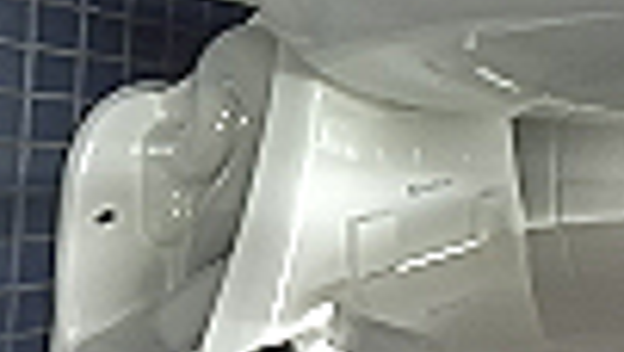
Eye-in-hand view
How far does point (40, 287) lie from the point of view of this shot?
A: 63.8cm
B: 39.4cm
C: 24.4cm

A

Say how far point (3, 40) is from point (213, 3).
A: 24.9cm
B: 51.8cm
C: 12.0cm
D: 5.8cm

A

In the actual world, point (225, 182) is how far from point (40, 287)?
A: 25.3cm
B: 14.3cm

A

From this vantage point, how far off is point (176, 52)?
A: 71.3cm
B: 39.7cm

A

Give me the range from the camera to point (3, 40).
A: 108.2cm
B: 348.0cm
C: 194.0cm
D: 60.3cm

D

distance camera point (21, 243)
A: 42.3cm
B: 135.9cm
C: 62.4cm
D: 92.1cm

C

Could you estimate how far point (225, 182) is from the camera?
A: 11.5cm
B: 55.2cm
C: 5.3cm
D: 25.3cm

B

How far into the scene is point (71, 27), counting from the camera?
A: 134.9cm
B: 64.2cm
C: 14.5cm
D: 30.5cm

B

